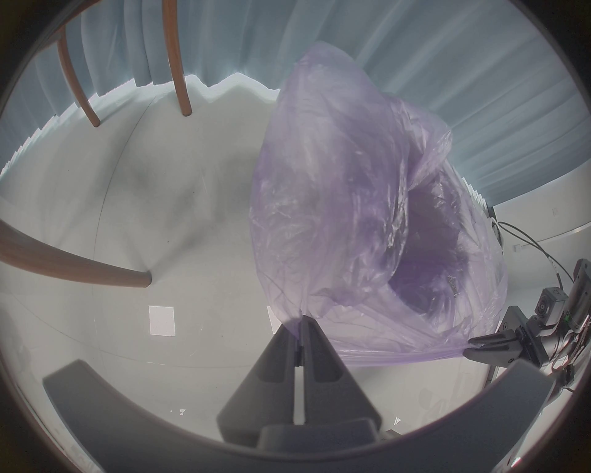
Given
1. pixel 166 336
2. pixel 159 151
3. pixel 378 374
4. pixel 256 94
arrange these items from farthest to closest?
1. pixel 256 94
2. pixel 378 374
3. pixel 159 151
4. pixel 166 336

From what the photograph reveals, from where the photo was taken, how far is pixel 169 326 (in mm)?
212

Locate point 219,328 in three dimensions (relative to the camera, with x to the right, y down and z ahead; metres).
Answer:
(-0.133, 0.161, 0.242)

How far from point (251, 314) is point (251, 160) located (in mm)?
326

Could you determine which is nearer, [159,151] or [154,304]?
[154,304]

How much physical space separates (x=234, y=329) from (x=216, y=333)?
32 millimetres

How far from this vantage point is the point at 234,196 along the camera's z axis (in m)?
0.311

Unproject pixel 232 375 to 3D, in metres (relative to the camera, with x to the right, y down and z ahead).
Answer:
(-0.116, 0.254, 0.224)

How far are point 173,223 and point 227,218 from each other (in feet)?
0.349

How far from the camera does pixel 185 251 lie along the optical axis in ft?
0.836

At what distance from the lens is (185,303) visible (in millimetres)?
233

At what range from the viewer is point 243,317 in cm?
26.1

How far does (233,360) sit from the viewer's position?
23.3 centimetres

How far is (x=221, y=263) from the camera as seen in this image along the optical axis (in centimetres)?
27.3

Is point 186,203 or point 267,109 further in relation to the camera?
point 267,109

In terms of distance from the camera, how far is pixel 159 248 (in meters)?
0.238

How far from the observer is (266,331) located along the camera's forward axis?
26.6cm

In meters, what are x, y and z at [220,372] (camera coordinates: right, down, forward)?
(-0.137, 0.246, 0.218)

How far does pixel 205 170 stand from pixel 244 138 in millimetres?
132

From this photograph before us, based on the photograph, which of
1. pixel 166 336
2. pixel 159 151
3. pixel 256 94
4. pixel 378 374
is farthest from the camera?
pixel 256 94

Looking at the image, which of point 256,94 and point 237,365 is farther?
point 256,94

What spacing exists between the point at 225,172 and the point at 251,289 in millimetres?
248

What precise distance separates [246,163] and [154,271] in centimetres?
29.3
